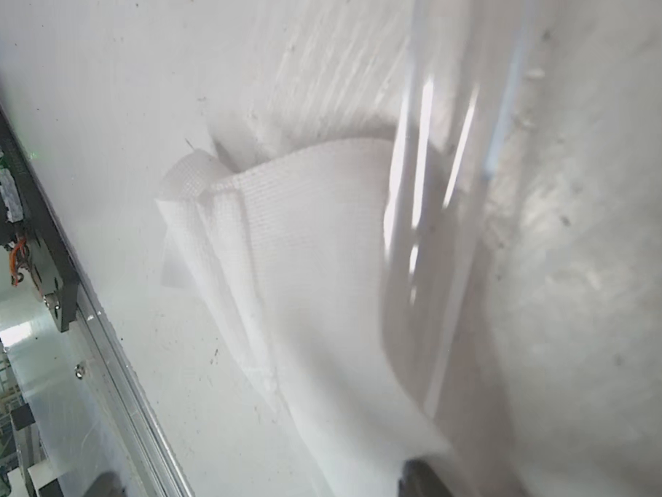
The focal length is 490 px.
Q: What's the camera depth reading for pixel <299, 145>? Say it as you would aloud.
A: eleven centimetres
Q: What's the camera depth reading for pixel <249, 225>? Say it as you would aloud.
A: twelve centimetres
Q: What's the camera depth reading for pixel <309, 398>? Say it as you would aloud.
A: twelve centimetres
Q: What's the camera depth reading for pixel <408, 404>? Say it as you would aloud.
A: ten centimetres
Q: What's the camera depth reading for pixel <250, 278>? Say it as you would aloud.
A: twelve centimetres
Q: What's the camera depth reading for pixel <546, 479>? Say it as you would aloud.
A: nine centimetres
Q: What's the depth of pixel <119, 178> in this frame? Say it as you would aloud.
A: eighteen centimetres
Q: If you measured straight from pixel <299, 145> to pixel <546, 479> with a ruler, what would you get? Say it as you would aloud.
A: seven centimetres
